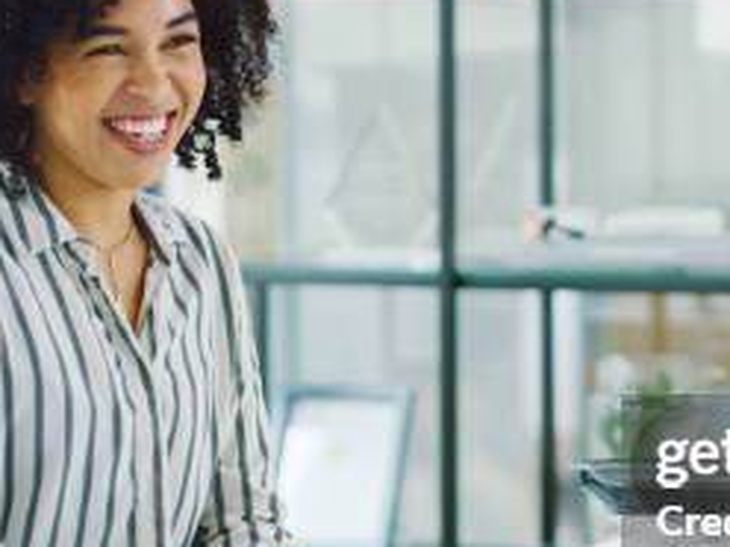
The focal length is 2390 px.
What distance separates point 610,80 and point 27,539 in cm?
234

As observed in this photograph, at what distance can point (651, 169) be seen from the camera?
4.33 meters

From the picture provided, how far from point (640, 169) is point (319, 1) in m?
0.68

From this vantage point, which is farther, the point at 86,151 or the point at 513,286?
the point at 513,286

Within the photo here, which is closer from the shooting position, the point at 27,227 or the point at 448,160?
the point at 27,227

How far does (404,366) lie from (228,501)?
2.03 metres

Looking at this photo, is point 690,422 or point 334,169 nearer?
point 690,422

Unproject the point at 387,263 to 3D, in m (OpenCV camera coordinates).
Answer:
(0.04, -0.02, 3.92)

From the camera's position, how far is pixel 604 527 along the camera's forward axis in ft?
13.0

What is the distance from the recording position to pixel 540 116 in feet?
13.9

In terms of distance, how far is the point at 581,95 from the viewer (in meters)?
4.34

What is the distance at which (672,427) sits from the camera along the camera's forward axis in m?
2.36

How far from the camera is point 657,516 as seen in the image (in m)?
2.18

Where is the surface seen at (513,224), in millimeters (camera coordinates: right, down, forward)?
(271, -89, 4350)

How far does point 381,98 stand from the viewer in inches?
174

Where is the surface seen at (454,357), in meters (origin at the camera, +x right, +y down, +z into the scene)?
(0.14, 0.13, 3.81)

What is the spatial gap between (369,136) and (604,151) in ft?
1.63

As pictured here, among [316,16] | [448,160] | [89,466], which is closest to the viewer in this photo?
[89,466]

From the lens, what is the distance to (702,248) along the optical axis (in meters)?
3.69

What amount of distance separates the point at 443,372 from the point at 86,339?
1.63m

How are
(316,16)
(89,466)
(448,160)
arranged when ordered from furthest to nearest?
(316,16) → (448,160) → (89,466)

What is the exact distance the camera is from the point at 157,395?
7.48 ft

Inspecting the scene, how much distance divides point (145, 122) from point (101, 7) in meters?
0.12
